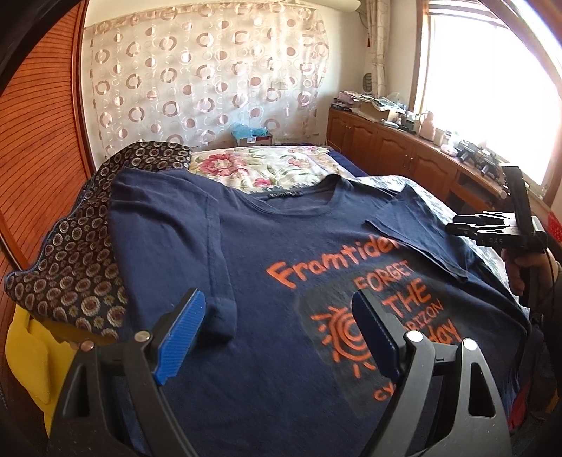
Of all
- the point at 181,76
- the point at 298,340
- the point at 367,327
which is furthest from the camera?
the point at 181,76

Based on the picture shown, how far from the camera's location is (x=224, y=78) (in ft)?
4.866

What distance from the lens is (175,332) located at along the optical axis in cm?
7.4

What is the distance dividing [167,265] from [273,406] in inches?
5.70

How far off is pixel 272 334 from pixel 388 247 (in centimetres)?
19.3

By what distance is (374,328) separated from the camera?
0.082 meters

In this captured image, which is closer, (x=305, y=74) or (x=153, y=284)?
(x=153, y=284)

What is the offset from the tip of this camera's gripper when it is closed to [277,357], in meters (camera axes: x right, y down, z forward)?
(-0.001, 0.070, 0.031)

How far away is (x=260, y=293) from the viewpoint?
0.686 feet

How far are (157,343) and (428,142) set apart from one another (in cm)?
173.1

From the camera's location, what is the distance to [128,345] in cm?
5.9

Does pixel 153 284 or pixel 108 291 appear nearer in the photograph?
pixel 108 291

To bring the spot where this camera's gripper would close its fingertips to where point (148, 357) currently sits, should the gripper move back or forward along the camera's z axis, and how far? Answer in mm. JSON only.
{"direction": "back", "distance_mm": 72}

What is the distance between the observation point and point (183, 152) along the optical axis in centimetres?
29.0

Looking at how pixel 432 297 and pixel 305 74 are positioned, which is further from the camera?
pixel 305 74

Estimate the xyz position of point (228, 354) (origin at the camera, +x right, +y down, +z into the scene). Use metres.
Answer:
(-0.042, 0.101, 0.157)

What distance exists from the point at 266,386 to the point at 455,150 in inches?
65.15

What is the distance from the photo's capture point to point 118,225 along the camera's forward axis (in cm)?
15.4

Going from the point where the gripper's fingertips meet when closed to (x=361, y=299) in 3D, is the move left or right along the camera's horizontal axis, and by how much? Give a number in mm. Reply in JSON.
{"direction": "right", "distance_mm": 42}

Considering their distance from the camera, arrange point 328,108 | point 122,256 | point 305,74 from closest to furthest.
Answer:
point 122,256 → point 305,74 → point 328,108

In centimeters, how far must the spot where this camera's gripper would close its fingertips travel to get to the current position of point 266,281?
9.3

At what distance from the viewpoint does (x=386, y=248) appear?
26.8 centimetres

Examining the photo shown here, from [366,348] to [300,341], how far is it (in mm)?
62

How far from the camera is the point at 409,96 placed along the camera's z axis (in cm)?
141.3

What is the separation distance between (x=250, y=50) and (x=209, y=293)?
2.038 meters

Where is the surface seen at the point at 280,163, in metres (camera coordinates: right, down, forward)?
(0.003, -0.394, 1.170)

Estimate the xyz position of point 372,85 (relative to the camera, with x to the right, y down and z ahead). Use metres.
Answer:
(0.934, -1.482, 1.643)
